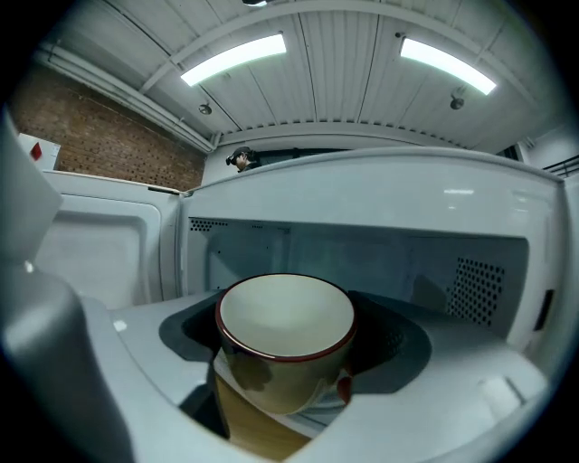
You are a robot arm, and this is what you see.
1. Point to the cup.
x=285, y=339
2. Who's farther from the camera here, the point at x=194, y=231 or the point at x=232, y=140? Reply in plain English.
I think the point at x=232, y=140.
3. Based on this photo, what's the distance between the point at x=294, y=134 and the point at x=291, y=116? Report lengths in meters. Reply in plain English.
They're about 0.32 metres apart.
